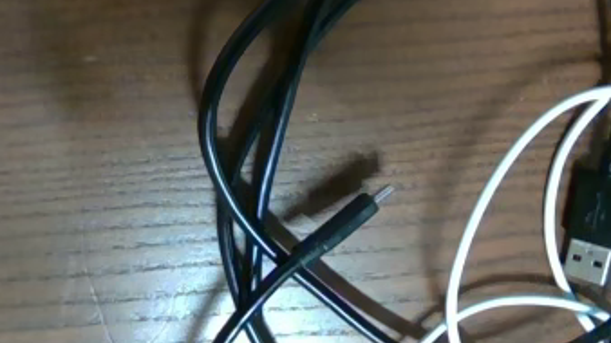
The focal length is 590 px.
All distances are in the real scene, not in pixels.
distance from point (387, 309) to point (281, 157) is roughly 5.9 cm
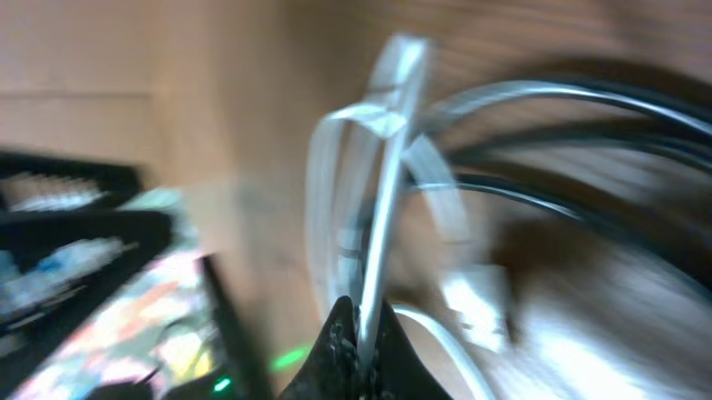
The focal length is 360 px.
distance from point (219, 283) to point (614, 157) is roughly 48.1 cm
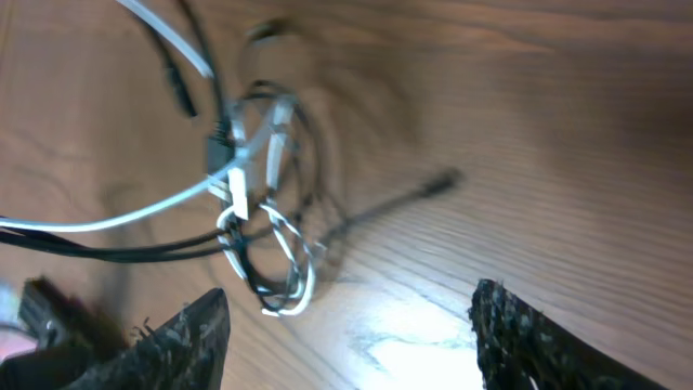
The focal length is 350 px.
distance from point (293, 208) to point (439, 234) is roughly 12.6 cm
